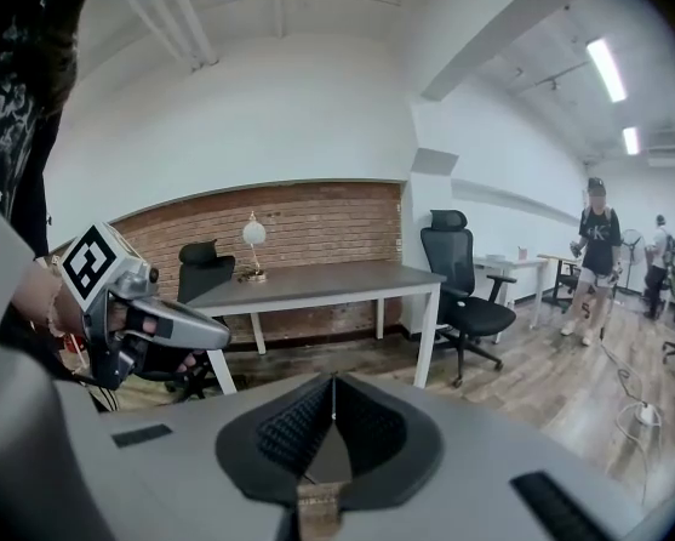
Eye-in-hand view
The spot at (372, 215) nearer to the lens than the desk at pixel (322, 283)? Return JSON.

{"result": false}

I want to know how far the spot at (221, 151) is from the camera. Answer in m. Return JSON.

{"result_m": 1.09}

Please compare the spot at (484, 155) and the spot at (457, 141) and say which is nearer to the camera. Return JSON.

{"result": "spot at (457, 141)"}

What's the camera's distance to the spot at (242, 360), in m? Return JSON.

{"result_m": 1.34}

How distant is the spot at (372, 215) from the desk at pixel (322, 283), in m? Return JSON.

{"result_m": 0.90}

Please report the distance between the lens and the spot at (291, 212). Answer in m. Return JSON.

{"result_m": 1.39}

Judge whether the spot at (229, 134) lies more than 0.8m away from the camera. Return JSON.

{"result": true}

